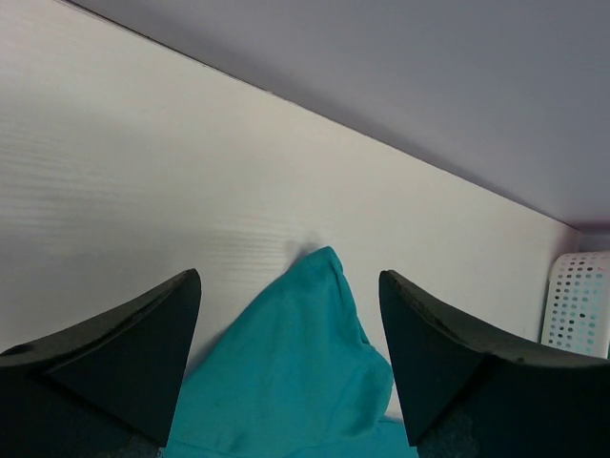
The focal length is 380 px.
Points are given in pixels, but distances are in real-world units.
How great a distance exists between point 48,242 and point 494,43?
20.3 cm

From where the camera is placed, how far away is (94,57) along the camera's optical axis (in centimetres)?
16.1

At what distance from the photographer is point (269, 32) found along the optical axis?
0.169 m

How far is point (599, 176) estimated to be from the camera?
327 millimetres

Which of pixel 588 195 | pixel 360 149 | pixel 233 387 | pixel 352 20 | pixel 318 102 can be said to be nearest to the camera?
pixel 352 20

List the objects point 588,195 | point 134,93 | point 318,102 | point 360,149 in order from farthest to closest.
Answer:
point 588,195
point 360,149
point 318,102
point 134,93

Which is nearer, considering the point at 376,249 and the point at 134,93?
the point at 134,93

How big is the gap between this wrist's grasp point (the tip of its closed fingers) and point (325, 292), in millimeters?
111

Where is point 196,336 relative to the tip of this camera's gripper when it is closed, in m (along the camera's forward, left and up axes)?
(0.051, 0.052, -0.038)

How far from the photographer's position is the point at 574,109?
204 mm

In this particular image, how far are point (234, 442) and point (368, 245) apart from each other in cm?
16.1

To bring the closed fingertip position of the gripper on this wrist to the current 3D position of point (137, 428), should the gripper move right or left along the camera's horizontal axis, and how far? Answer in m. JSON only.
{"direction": "left", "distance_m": 0.037}

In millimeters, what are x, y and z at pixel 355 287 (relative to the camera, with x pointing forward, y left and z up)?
(282, -39, -41)

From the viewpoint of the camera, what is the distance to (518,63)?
167mm

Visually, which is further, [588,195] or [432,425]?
[588,195]

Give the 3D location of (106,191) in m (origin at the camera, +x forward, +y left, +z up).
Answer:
(0.168, 0.089, 0.019)

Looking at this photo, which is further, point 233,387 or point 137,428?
point 233,387

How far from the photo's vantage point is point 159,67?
17.9 centimetres

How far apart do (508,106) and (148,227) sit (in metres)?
0.205

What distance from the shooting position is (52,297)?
0.156m

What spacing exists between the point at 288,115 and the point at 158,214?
100mm

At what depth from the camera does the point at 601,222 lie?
1.877ft

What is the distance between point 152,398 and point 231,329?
0.366ft

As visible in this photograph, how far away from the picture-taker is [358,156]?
0.276m

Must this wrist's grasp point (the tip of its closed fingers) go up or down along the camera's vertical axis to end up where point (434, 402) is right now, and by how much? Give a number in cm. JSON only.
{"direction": "down", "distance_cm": 2.3}

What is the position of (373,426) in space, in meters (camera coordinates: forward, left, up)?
(0.290, -0.055, -0.151)
